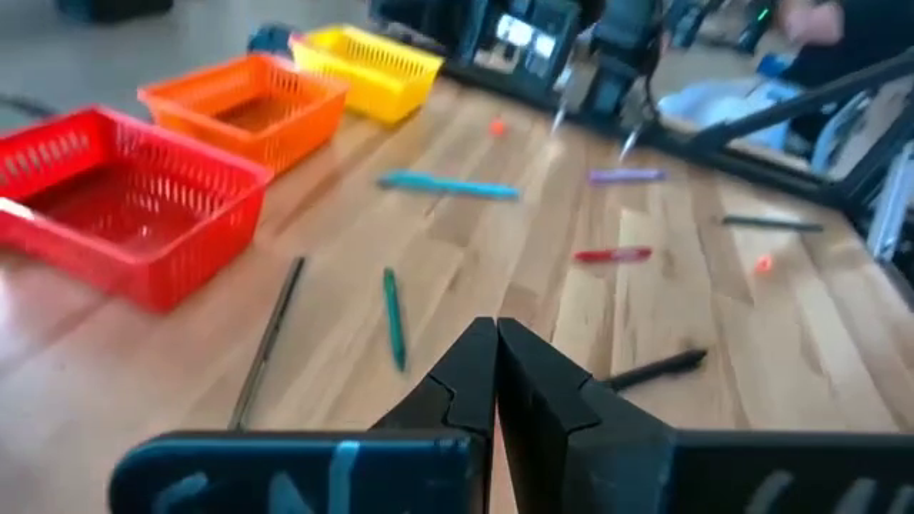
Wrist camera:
If the gripper moved right, as seen from its wrist camera, would that carry it toward the teal stick @ (394, 323)?
No.
Is the dark stick @ (267, 341) lost if only the left half of the frame is kept?
No.
